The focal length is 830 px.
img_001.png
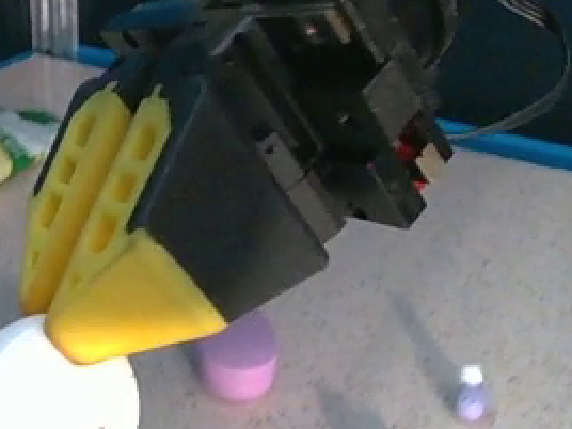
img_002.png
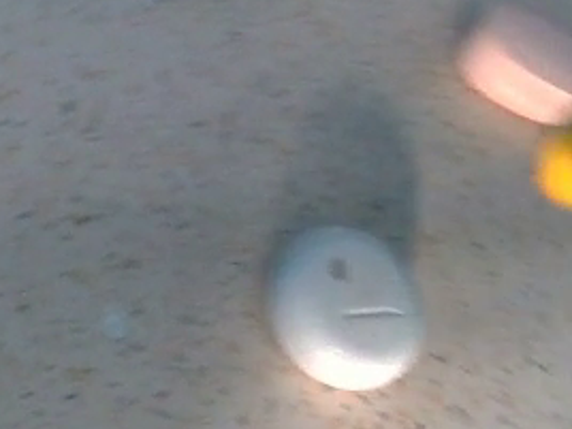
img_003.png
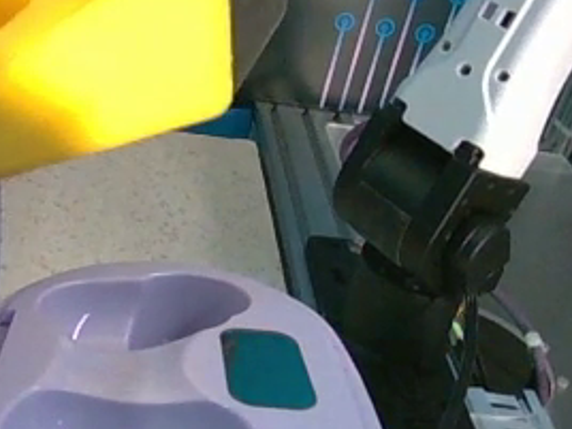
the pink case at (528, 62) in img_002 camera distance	34 centimeters
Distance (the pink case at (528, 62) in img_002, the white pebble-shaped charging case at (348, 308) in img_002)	15 centimeters
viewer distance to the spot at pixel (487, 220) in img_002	32 centimeters
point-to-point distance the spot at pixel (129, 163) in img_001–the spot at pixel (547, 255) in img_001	44 centimeters
